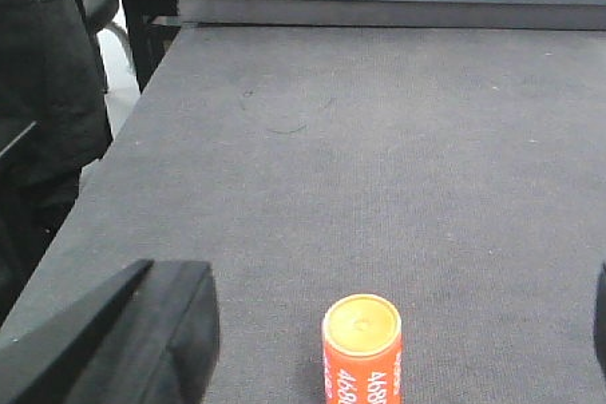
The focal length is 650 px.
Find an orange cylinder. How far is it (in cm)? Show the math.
Position in the image: (360, 328)
Endpoints: (324, 368), (400, 368)
Size in the image = 400 − 324 = 76 px
True size ≈ 4.3 cm
Depth = focal length × true size ÷ size in the image = 650 × 4.3 ÷ 76 = 36.8 cm
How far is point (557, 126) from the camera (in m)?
0.705
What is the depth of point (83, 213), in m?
0.569
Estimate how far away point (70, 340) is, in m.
0.083
